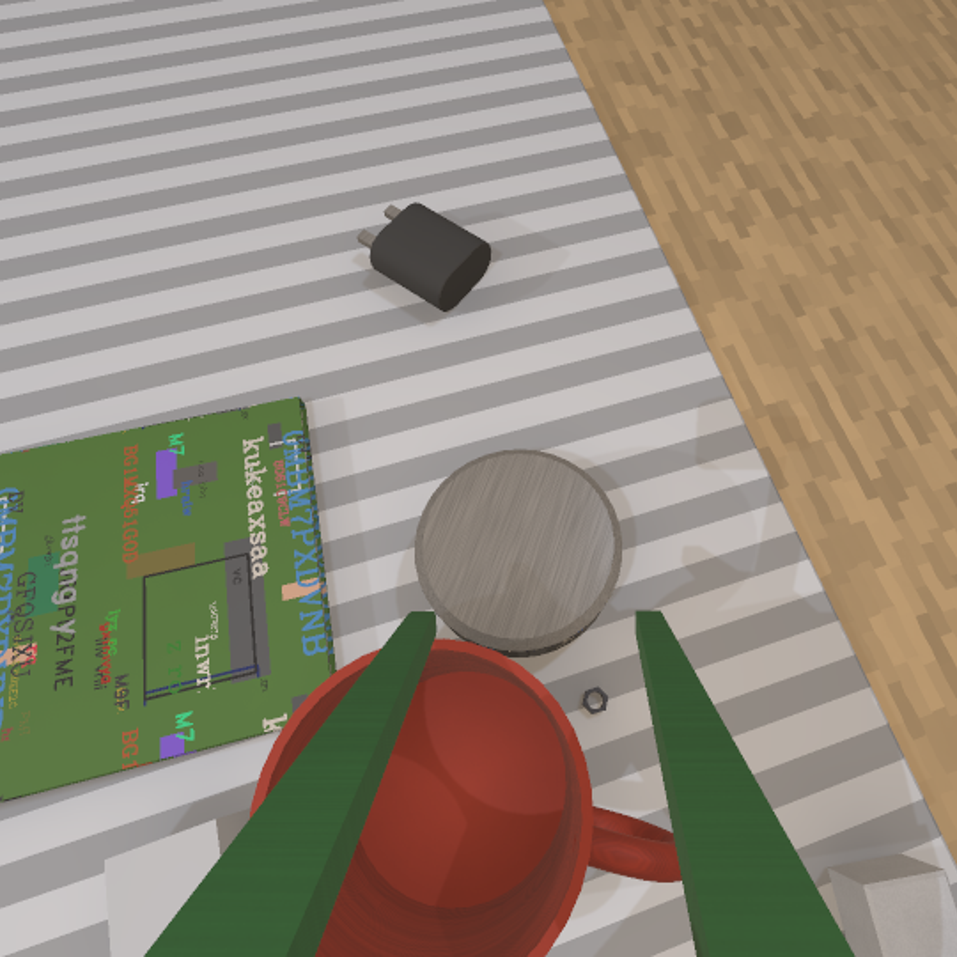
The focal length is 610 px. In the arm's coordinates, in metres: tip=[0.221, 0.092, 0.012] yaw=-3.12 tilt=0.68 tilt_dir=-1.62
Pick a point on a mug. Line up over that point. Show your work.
Mug: at (472, 817)
Going straight down, the gripper lands at: (534, 649)
Offset right in the picture ≈ -0.023 m
Offset up in the picture ≈ -0.061 m
Picture right, in the arm's axes = (cos(yaw), sin(yaw)) = (cos(-3.12), sin(-3.12)) = (-1.000, -0.022)
Picture up, in the arm's axes = (-sin(yaw), cos(yaw)) = (0.022, -1.000)
Move = offset right × picture right + offset up × picture up = -0.023 × (-1.000, -0.022) + (-0.061) × (0.022, -1.000) = (0.022, 0.062) m
Goal = tip + move = (0.221, 0.092) + (0.022, 0.062) = (0.243, 0.154) m
Distance to move = √(0.022² + 0.062²) = 0.066 m
Lined up before the move (within 0.02 m)? 0.066 ≥ 0.02, so no
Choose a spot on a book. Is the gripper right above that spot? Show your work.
Book: at (116, 603)
Going straight down, the gripper lands at: (534, 649)
Offset right in the picture ≈ -0.176 m
Offset up in the picture ≈ 0.020 m
Picture right, in the arm's axes = (cos(yaw), sin(yaw)) = (cos(-3.12), sin(-3.12)) = (-1.000, -0.022)
Picture up, in the arm's axes = (-sin(yaw), cos(yaw)) = (0.022, -1.000)
Move = offset right × picture right + offset up × picture up = -0.176 × (-1.000, -0.022) + 0.020 × (0.022, -1.000) = (0.176, -0.016) m
Goal = tip + move = (0.221, 0.092) + (0.176, -0.016) = (0.397, 0.076) m
Distance to move = √(0.176² + (-0.016)²) = 0.177 m
Lined up (within 0.02 m)? 0.177 ≥ 0.02, so no
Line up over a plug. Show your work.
Plug: at (427, 254)
Going straight down, the gripper lands at: (534, 649)
Offset right in the picture ≈ -0.057 m
Offset up in the picture ≈ 0.194 m
Picture right, in the arm's axes = (cos(yaw), sin(yaw)) = (cos(-3.12), sin(-3.12)) = (-1.000, -0.022)
Picture up, in the arm's axes = (-sin(yaw), cos(yaw)) = (0.022, -1.000)
Move = offset right × picture right + offset up × picture up = -0.057 × (-1.000, -0.022) + 0.194 × (0.022, -1.000) = (0.061, -0.193) m
Goal = tip + move = (0.221, 0.092) + (0.061, -0.193) = (0.282, -0.101) m
Distance to move = √(0.061² + (-0.193)²) = 0.202 m
Lined up before the move (within 0.02 m)? 0.202 ≥ 0.02, so no
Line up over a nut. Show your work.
Nut: at (601, 693)
Going straight down, the gripper lands at: (534, 649)
Offset right in the picture ≈ 0.028 m
Offset up in the picture ≈ -0.016 m
Picture right, in the arm's axes = (cos(yaw), sin(yaw)) = (cos(-3.12), sin(-3.12)) = (-1.000, -0.022)
Picture up, in the arm's axes = (-sin(yaw), cos(yaw)) = (0.022, -1.000)
Move = offset right × picture right + offset up × picture up = 0.028 × (-1.000, -0.022) + (-0.016) × (0.022, -1.000) = (-0.028, 0.015) m
Goal = tip + move = (0.221, 0.092) + (-0.028, 0.015) = (0.193, 0.107) m
Distance to move = √((-0.028)² + 0.015²) = 0.032 m
Lined up before the move (within 0.02 m)? 0.032 ≥ 0.02, so no
